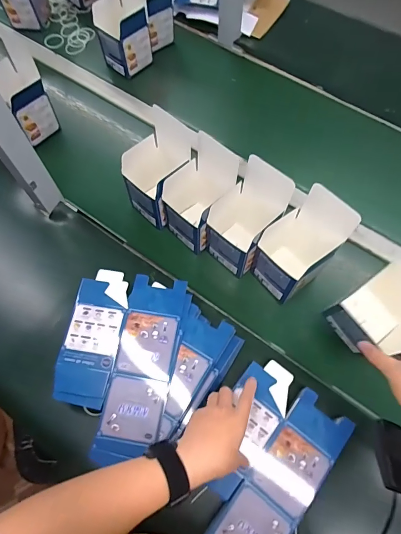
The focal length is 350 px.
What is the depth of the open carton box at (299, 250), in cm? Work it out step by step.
Edges: (339, 198), (262, 285)
True size ≈ 18.0 cm
Size in the image = √((339 − 262)² + (285 − 198)²) = 116 px
Depth = focal length × true size / size in the image = 350 × 18.0 / 116 = 54.3 cm
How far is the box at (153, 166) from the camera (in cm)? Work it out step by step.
Edges: (172, 115), (136, 209)
True size ≈ 17.4 cm
Size in the image = √((172 − 136)² + (209 − 115)²) = 101 px
Depth = focal length × true size / size in the image = 350 × 17.4 / 101 = 60.3 cm
